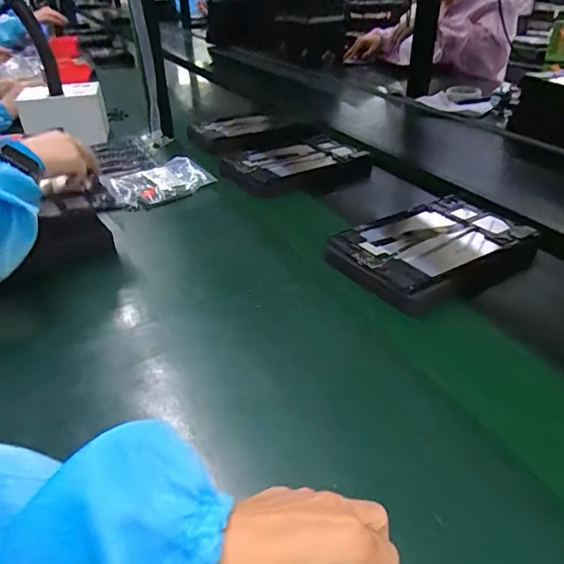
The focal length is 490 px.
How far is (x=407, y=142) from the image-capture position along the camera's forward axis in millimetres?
1264

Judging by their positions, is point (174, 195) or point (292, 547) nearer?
point (292, 547)

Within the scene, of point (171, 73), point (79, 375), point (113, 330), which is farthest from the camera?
point (171, 73)

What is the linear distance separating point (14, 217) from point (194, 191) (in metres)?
0.348

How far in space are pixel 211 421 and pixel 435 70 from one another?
165.4 centimetres

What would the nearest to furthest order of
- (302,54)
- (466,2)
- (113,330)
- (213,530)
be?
(213,530) → (113,330) → (466,2) → (302,54)

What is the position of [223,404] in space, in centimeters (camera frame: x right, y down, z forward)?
(-5.1, 10.7, 42.5)

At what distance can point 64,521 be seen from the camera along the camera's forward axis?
22.3 centimetres

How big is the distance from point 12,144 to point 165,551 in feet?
1.603

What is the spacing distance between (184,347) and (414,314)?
0.242m

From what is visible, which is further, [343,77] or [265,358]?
[343,77]

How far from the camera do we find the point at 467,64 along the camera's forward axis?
1538 millimetres

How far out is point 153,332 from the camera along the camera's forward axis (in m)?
0.500

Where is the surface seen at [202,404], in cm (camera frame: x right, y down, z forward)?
(-7.0, 10.8, 42.9)

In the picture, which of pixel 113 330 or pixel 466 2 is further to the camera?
pixel 466 2

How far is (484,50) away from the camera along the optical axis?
5.106 feet

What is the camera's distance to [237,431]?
39.6 cm

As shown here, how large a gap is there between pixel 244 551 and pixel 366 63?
2024 millimetres

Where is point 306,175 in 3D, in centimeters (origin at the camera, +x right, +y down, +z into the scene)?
(4.4, -18.9, 86.3)

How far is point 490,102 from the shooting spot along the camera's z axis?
119.3 cm

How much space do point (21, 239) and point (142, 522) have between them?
1.278 ft

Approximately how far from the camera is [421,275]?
0.548 m

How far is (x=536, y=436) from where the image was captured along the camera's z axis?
429 mm
